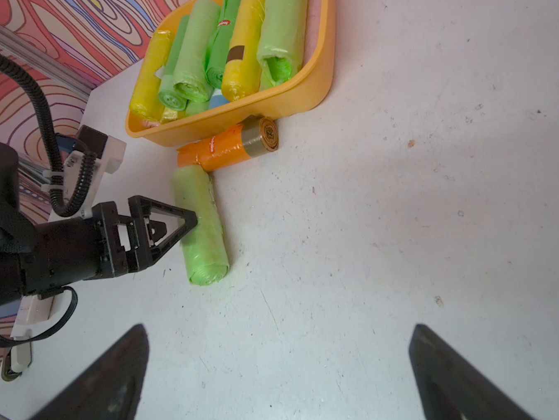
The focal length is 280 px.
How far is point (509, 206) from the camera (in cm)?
22.6
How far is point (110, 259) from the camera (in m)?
0.26
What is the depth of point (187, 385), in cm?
32.3
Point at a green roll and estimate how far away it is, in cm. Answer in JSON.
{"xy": [202, 242], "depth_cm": 32.9}
